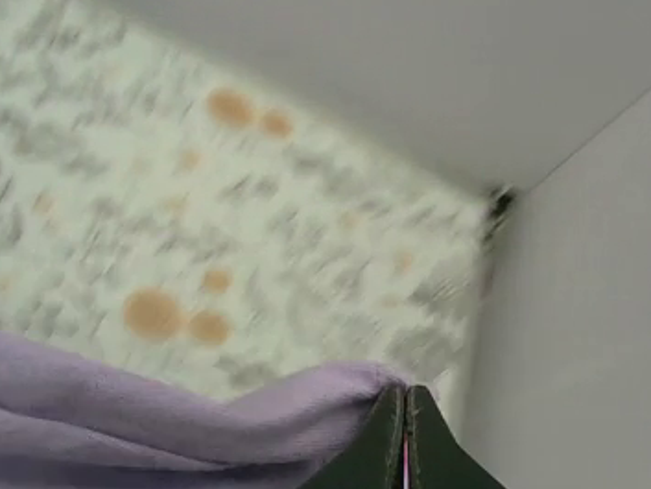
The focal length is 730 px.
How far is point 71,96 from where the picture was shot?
58.0 cm

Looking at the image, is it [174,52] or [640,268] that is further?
[174,52]

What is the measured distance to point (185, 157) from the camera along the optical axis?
59.4 centimetres

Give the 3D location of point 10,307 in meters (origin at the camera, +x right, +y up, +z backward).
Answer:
(-0.201, -0.041, -0.488)

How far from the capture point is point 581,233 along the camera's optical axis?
0.59 meters

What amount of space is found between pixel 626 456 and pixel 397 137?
383 millimetres

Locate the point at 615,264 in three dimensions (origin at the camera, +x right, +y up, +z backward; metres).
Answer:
(0.218, -0.015, -0.525)

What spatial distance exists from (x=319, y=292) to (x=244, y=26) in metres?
0.24

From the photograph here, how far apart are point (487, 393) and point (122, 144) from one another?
35.4cm

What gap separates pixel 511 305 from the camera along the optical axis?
64.9cm

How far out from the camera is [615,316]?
49.7cm

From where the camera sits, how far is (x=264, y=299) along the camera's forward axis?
22.10 inches

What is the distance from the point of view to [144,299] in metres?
0.53

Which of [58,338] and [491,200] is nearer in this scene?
[58,338]

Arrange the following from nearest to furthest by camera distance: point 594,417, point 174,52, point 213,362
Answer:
point 594,417 → point 213,362 → point 174,52

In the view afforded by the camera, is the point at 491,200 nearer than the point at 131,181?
No

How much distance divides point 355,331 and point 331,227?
9.3cm

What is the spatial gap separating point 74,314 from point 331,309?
18.8 cm

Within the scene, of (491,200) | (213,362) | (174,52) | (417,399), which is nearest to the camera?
(417,399)

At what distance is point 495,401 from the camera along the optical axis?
1.954ft

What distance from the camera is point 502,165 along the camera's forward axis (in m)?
0.70

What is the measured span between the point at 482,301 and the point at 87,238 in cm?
33.8

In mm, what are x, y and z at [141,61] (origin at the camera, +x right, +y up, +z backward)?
(-147, 146, -622)
